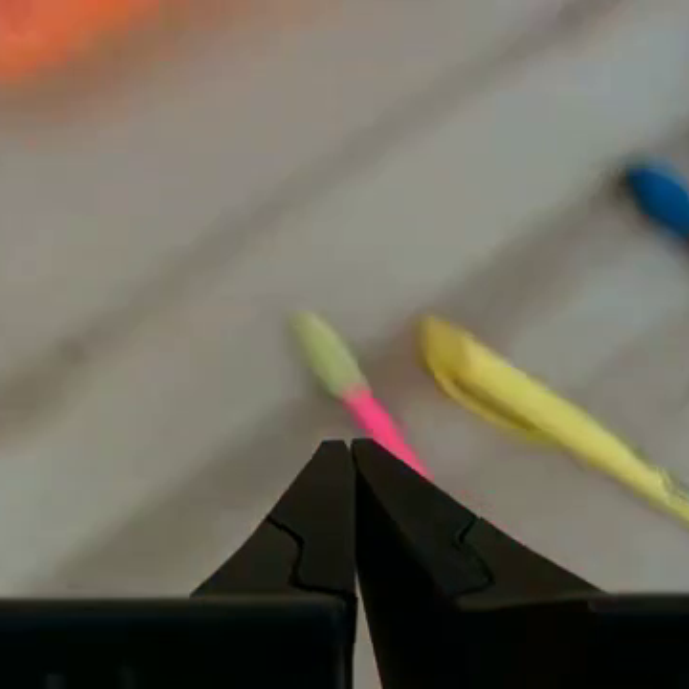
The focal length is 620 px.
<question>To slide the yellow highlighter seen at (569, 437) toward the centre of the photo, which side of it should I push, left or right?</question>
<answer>right</answer>
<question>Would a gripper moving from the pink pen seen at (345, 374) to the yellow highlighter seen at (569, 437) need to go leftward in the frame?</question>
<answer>no</answer>
